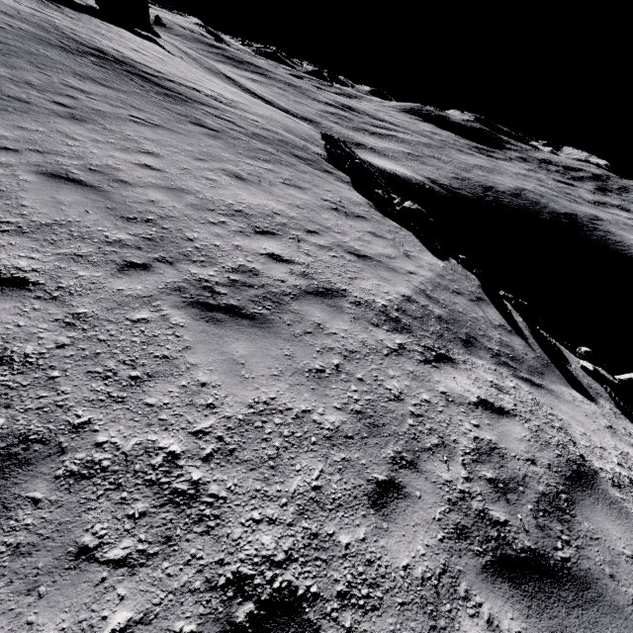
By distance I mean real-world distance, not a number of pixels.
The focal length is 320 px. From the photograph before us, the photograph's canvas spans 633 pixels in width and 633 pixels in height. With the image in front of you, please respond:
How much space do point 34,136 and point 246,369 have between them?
7.19 meters

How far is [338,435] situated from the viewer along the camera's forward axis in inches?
127

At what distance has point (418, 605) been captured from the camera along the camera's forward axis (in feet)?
7.57

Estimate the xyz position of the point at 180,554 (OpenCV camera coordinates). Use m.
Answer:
(-0.91, 1.60, 2.12)

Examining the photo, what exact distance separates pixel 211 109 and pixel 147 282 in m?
14.5

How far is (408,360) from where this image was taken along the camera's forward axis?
4.54 metres

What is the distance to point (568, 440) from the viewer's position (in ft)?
14.8

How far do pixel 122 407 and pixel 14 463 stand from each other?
2.39 ft

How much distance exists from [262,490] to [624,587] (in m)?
3.44

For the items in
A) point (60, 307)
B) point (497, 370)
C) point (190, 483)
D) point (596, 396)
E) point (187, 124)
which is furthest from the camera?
point (187, 124)

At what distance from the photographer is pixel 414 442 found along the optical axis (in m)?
3.44

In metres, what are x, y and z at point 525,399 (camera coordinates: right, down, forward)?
(3.44, 1.36, 5.20)

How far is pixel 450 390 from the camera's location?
170 inches

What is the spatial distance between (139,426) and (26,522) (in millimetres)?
847

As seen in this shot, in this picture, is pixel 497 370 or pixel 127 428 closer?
pixel 127 428

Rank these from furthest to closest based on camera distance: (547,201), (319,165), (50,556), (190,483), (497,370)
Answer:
(547,201) > (319,165) > (497,370) > (190,483) > (50,556)

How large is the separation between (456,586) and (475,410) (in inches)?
83.3

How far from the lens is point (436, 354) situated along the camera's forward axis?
16.9 ft

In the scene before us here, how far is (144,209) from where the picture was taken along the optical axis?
5.64 m

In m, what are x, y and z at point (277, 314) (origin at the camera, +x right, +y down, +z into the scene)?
(-0.55, -0.03, 4.46)

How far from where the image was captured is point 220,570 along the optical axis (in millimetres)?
2123

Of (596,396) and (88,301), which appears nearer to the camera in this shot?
(88,301)
